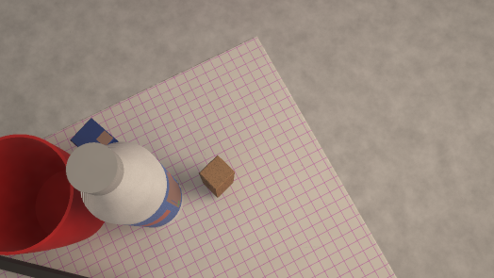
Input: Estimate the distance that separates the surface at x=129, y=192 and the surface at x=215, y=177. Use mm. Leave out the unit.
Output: 106
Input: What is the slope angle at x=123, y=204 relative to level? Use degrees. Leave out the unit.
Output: 64
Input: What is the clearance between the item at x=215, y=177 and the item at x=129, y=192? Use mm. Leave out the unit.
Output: 25
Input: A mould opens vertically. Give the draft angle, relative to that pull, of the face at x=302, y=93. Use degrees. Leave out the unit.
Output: 90
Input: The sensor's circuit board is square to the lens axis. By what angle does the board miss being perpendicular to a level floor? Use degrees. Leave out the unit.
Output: 74
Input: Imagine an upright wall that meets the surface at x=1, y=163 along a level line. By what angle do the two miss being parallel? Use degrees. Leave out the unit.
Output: 2
